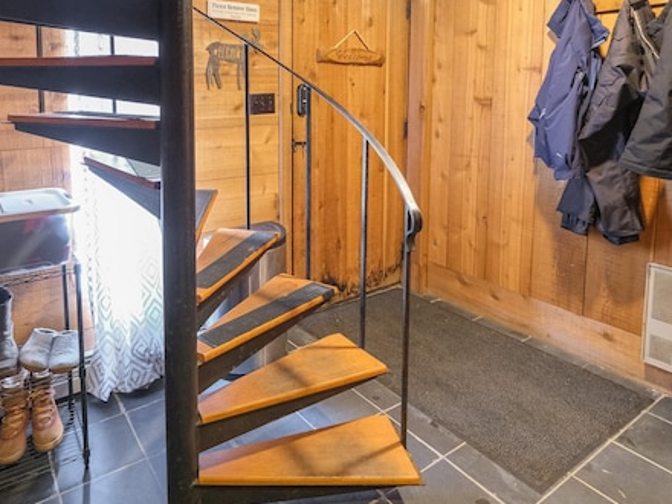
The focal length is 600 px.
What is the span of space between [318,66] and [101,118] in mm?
1732

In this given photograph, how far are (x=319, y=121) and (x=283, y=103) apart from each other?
11.0 inches

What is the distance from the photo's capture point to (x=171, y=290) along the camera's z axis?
171 cm

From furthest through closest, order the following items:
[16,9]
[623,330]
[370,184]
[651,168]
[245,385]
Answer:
1. [370,184]
2. [623,330]
3. [651,168]
4. [245,385]
5. [16,9]

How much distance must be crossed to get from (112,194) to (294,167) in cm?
115

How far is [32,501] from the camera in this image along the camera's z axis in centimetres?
189

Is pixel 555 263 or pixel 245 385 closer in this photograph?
pixel 245 385

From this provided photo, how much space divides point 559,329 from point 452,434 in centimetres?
112

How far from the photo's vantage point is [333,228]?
355 cm

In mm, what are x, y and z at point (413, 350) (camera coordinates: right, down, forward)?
(390, 504, 3090)

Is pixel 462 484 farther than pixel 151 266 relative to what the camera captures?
No

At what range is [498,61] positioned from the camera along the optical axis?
3289 millimetres

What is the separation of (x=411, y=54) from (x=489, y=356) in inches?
73.1

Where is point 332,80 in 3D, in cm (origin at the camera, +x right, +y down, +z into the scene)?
(-3, -95, 336)

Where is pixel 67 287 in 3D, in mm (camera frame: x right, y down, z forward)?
(-1125, 150, 2445)

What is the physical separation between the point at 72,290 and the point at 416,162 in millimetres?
2156

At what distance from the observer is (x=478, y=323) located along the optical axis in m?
3.48

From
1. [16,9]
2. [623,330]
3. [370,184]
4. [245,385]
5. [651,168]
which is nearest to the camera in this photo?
[16,9]

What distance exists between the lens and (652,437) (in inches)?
94.6

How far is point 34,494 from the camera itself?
1.93 meters

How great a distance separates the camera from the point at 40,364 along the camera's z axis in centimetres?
200

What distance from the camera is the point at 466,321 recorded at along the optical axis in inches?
137

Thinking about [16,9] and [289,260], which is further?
[289,260]
